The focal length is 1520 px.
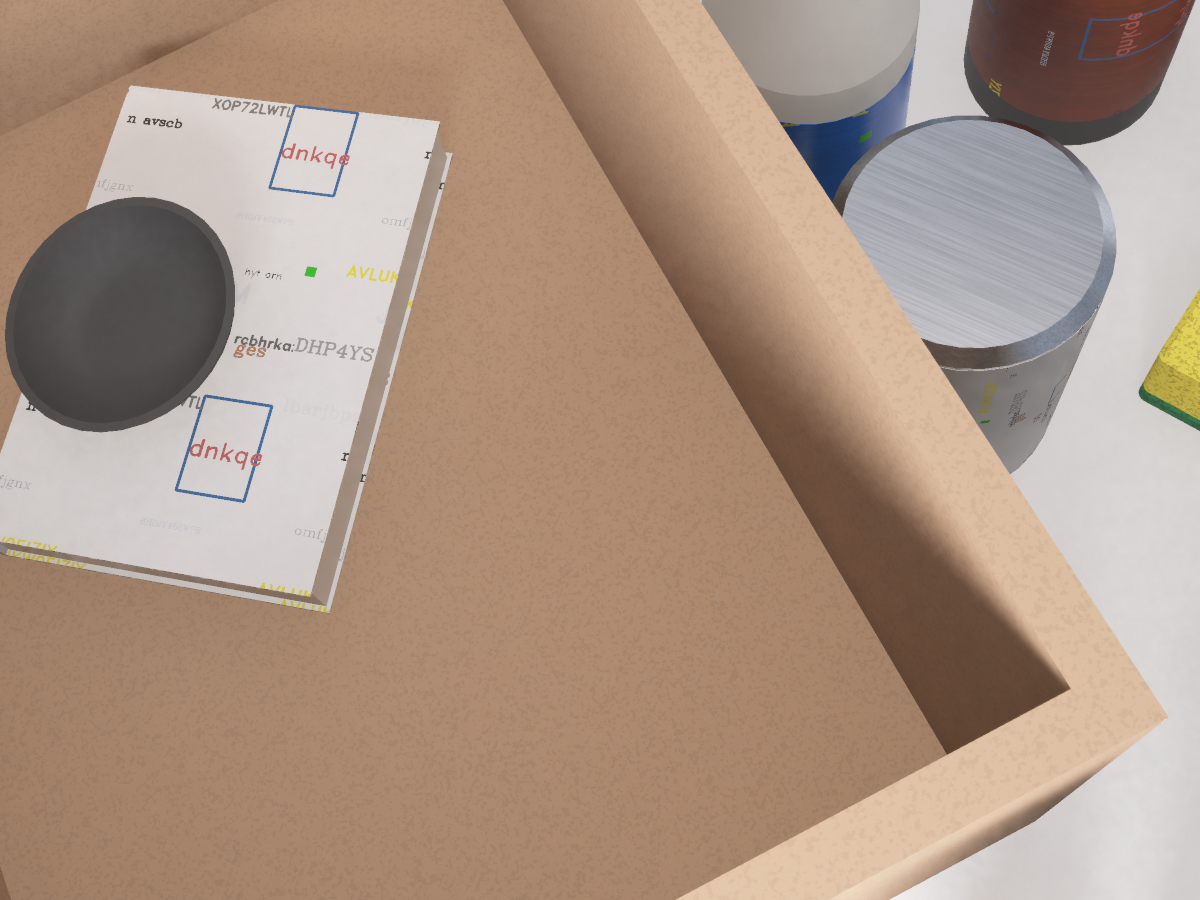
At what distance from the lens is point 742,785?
45.4cm

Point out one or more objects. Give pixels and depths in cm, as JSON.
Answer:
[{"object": "can", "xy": [988, 260], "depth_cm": 38.7}, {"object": "book", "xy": [284, 367], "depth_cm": 49.6}]

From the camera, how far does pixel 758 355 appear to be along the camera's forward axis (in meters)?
0.42

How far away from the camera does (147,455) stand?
0.49m

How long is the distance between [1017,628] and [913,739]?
0.515 feet

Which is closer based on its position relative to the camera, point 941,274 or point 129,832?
point 941,274

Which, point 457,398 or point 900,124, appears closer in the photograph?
point 900,124

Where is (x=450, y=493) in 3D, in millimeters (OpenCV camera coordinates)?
(-49, 14, 497)

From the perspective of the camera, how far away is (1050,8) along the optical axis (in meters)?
0.46

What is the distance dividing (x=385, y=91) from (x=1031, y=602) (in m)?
0.35

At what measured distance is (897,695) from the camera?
457 mm

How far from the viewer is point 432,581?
1.600 feet

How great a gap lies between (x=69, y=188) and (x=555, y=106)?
0.18m

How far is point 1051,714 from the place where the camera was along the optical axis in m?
0.29

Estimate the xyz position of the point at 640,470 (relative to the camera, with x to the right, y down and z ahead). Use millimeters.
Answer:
(13, 7, 492)

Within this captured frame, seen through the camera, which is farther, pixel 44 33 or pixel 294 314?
pixel 44 33

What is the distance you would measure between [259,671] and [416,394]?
10.5cm

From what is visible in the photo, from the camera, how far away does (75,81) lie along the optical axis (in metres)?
0.56
